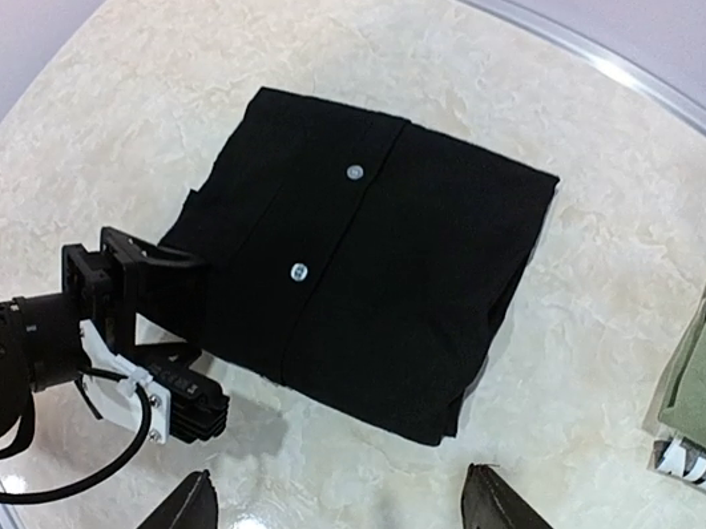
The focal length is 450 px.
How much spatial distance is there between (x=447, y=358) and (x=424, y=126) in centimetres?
18.5

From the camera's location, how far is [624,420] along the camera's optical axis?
0.845ft

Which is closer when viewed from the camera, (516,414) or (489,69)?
(516,414)

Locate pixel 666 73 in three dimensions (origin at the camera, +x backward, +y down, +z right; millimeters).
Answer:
(-316, -170, 284)

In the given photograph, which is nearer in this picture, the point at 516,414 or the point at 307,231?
the point at 516,414

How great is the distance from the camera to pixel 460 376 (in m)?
0.28

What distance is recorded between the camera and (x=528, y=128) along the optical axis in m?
0.33

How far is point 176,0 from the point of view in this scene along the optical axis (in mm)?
501

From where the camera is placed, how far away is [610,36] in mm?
334

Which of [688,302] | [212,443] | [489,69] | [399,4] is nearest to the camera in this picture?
[688,302]

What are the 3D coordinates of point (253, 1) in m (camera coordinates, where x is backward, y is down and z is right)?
(-0.457, -0.304, -0.113)

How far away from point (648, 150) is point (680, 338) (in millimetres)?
149

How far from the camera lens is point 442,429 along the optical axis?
0.28m

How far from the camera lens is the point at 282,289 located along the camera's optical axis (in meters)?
0.32

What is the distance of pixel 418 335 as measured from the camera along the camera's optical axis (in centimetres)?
29.2

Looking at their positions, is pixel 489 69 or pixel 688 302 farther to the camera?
pixel 489 69

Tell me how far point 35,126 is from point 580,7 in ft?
2.21

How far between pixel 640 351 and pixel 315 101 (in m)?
0.32

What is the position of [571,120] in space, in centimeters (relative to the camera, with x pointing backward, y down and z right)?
(-32.7, -11.6, 17.8)

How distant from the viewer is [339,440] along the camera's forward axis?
0.984 feet

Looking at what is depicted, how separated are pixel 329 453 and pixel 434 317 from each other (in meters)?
0.12

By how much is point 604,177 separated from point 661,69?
13.8 cm

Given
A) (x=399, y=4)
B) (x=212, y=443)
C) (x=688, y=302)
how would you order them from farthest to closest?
(x=399, y=4), (x=212, y=443), (x=688, y=302)
